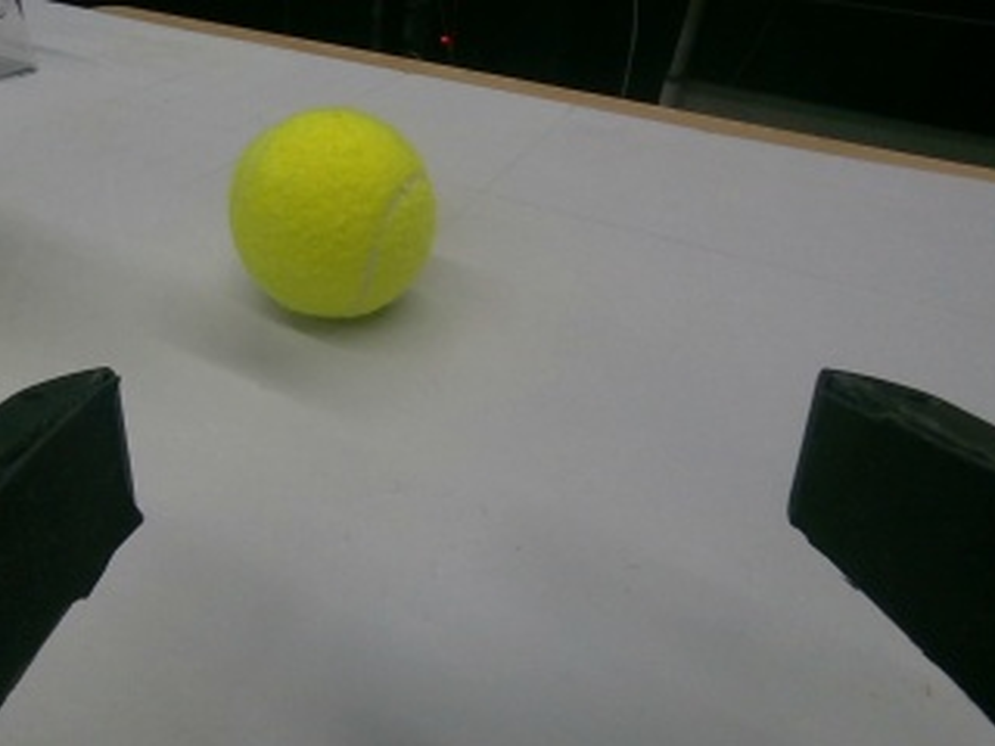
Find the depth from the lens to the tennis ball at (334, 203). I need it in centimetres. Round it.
19 cm.

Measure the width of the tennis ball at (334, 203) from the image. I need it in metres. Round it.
0.06 m.

